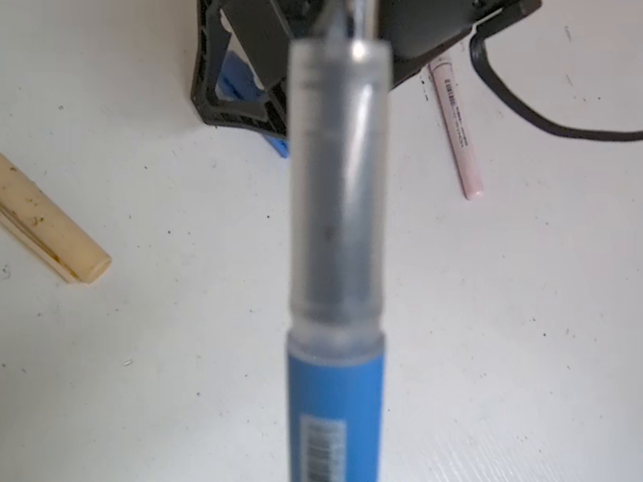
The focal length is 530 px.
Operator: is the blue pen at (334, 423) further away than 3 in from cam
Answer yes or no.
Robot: No.
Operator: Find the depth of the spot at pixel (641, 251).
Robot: The camera is 36.4 cm from the spot at pixel (641, 251).
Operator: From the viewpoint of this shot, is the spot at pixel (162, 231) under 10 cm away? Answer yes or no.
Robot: No.
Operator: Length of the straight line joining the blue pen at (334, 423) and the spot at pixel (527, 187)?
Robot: 31.0 cm
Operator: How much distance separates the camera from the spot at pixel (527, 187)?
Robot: It's about 33.5 cm away.
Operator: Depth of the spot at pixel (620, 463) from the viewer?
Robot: Approximately 29.4 cm.
